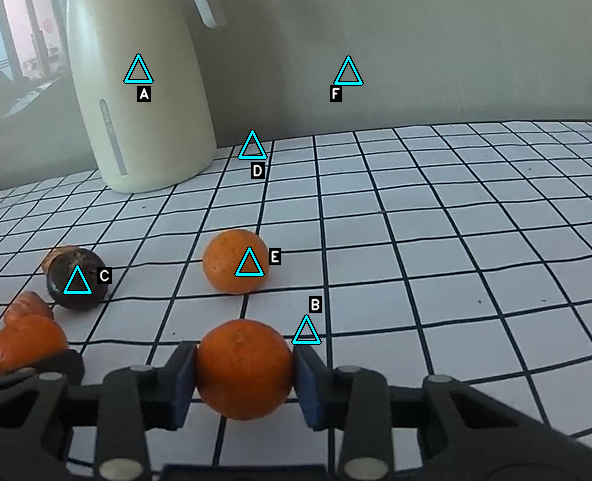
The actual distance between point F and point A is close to 24 cm.
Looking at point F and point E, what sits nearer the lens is point E.
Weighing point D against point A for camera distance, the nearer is point A.
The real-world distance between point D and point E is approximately 27 cm.
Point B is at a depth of 21 cm.
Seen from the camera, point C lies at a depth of 23 cm.
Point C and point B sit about 14 cm from each other.
